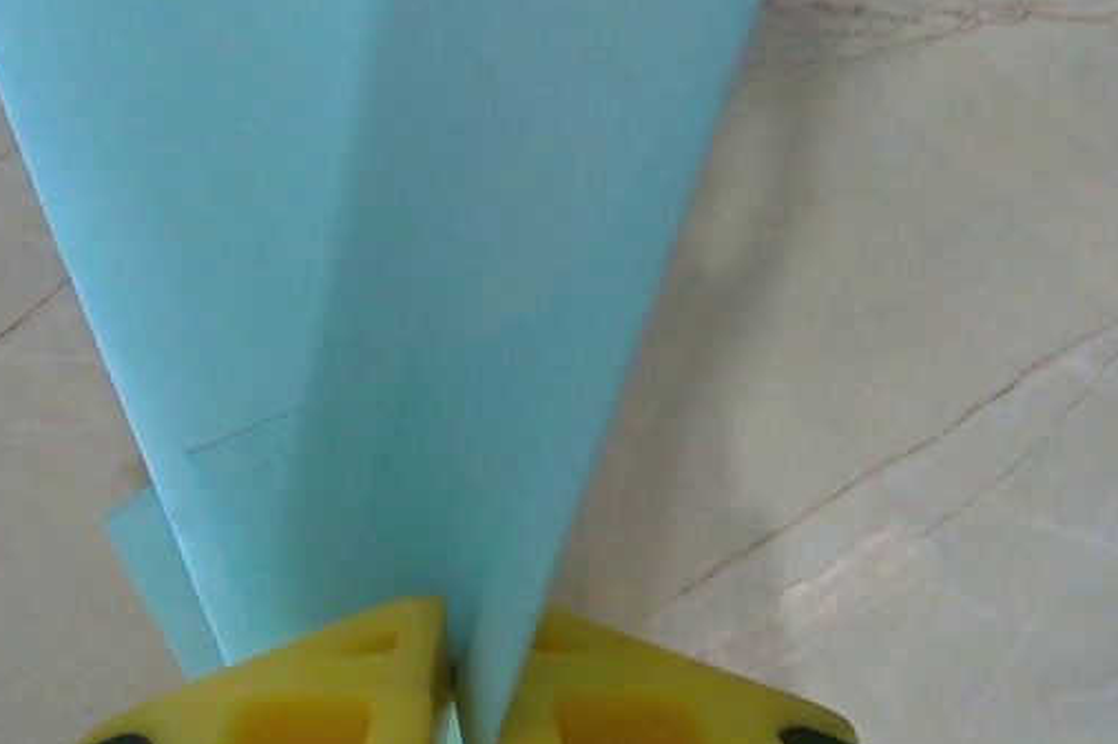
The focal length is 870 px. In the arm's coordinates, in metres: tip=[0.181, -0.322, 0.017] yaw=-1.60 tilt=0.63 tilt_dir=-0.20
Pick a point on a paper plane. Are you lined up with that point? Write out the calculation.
Paper plane: at (399, 180)
Spot straight below the gripper: (456, 639)
Error right in the image ≈ -0.008 m
Error up in the image ≈ 0.052 m
Image right, in the arm's axes = (cos(yaw), sin(yaw)) = (cos(-1.60), sin(-1.60)) = (-0.029, -1.000)
Image up, in the arm's axes = (-sin(yaw), cos(yaw)) = (1.000, -0.029)
Move = error right * image right + error up * image up = -0.008 * (-0.029, -1.000) + 0.052 * (1.000, -0.029) = (0.052, 0.006) m
Goal = tip + move = (0.181, -0.322) + (0.052, 0.006) = (0.233, -0.316) m
Length of the move = sqrt(0.052^2 + 0.006^2) = 0.052 m
Lined up (within 0.02 m)? 0.052 >= 0.02, so no
